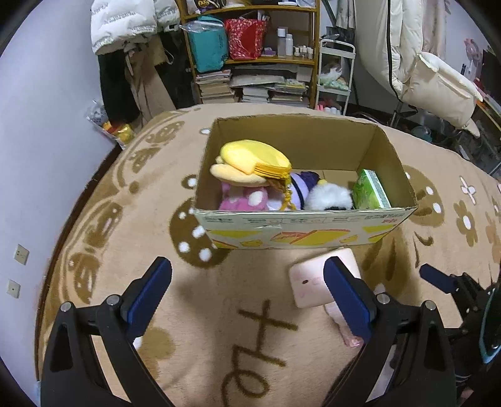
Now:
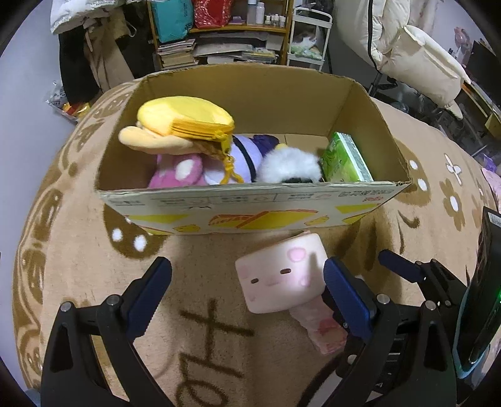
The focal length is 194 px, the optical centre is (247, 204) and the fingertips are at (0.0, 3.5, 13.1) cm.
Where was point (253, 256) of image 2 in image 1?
[300, 266]
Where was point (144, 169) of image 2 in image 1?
[215, 194]
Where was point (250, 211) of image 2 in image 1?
[304, 230]
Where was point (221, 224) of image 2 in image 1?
[280, 239]
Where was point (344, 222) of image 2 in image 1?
[369, 241]
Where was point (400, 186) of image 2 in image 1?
[408, 210]
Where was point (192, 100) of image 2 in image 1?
[260, 145]
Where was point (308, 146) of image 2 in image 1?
[342, 180]
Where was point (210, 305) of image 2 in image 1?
[264, 305]
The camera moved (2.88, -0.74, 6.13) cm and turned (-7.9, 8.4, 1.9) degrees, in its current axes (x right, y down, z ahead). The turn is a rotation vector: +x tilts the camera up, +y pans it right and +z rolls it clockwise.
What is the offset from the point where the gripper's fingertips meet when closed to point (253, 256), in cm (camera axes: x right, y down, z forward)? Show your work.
Match in image 1: (300, 266)
Lens distortion: too large to triangulate
Estimated depth ~ 14.6 cm
Right of the camera = (x - centre x) * depth / focal length = (253 - 247) * 14.6 / 194 = 0.5 cm
Down from the camera = (y - centre y) * depth / focal length = (256 - 204) * 14.6 / 194 = 3.9 cm
From the fingertips = (right, down, depth) - fingertips = (0.5, 3.9, 14.6) - (0.0, 3.5, 13.1) = (0.5, 0.4, 1.5) cm
Between the fingers? maybe
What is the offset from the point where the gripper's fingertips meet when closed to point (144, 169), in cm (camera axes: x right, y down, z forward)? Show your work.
Match in image 1: (215, 194)
Lens distortion: too large to triangulate
Estimated depth ~ 18.1 cm
Right of the camera ~ -10.9 cm
Down from the camera ~ -3.7 cm
From the fingertips = (right, down, depth) - fingertips = (-10.9, -3.7, 18.1) - (0.0, 3.5, 13.1) = (-10.9, -7.2, 5.0) cm
Between the fingers? no
